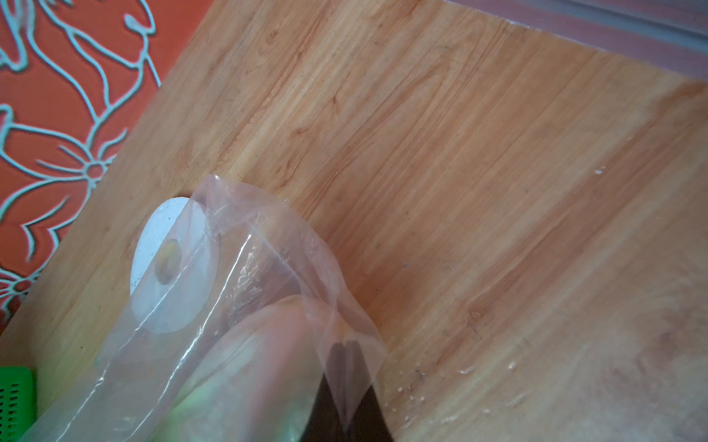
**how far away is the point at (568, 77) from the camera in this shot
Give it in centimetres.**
14

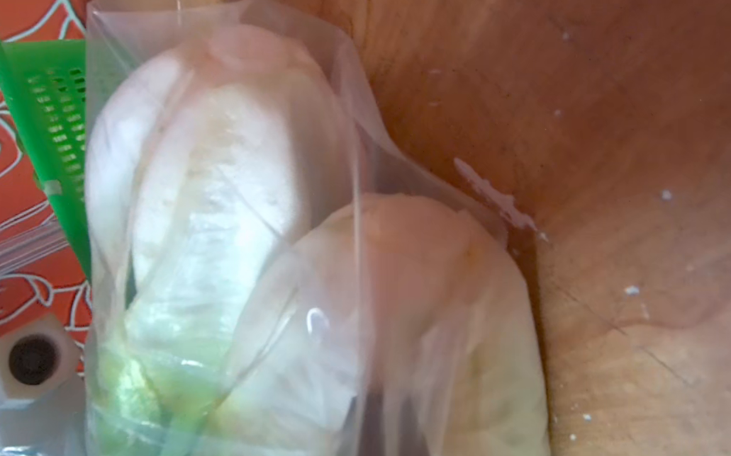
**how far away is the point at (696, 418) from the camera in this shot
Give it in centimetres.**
11

